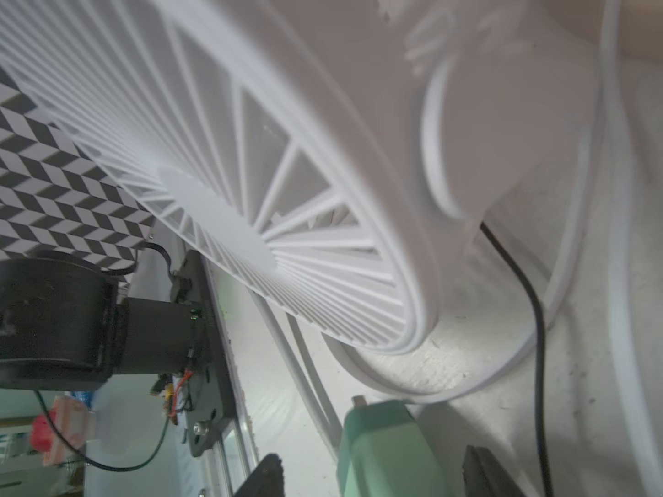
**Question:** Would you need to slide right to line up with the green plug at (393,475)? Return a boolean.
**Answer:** True

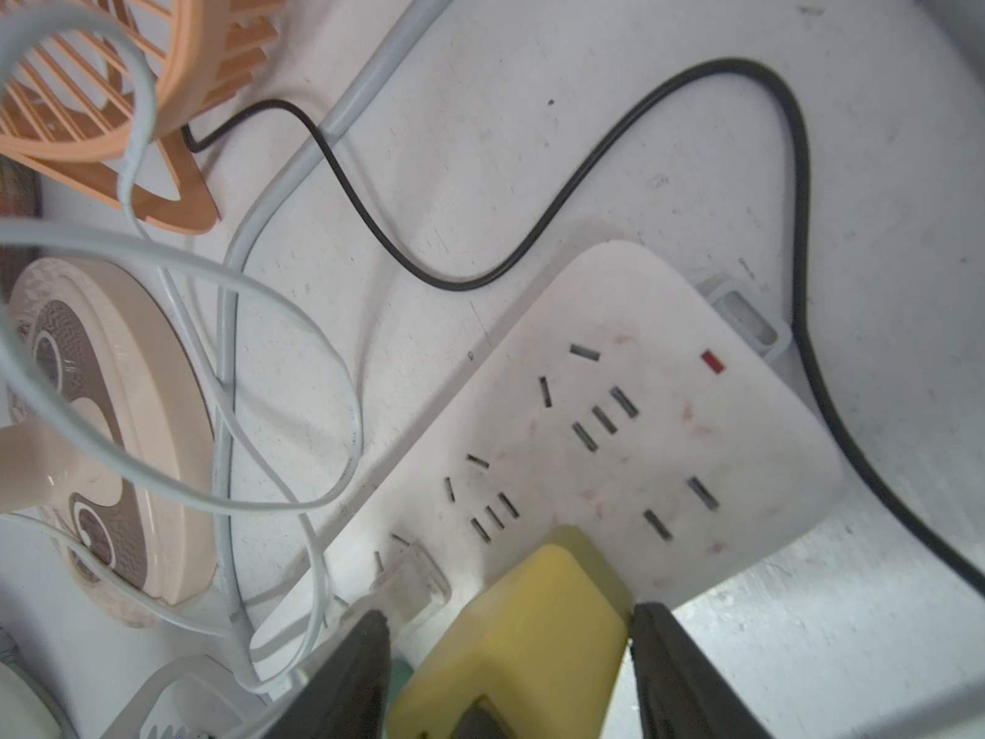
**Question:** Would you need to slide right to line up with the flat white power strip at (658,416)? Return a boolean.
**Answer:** True

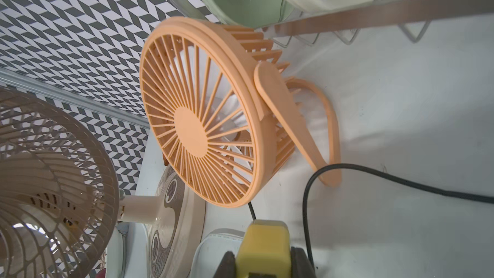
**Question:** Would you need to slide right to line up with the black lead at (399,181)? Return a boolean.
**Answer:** True

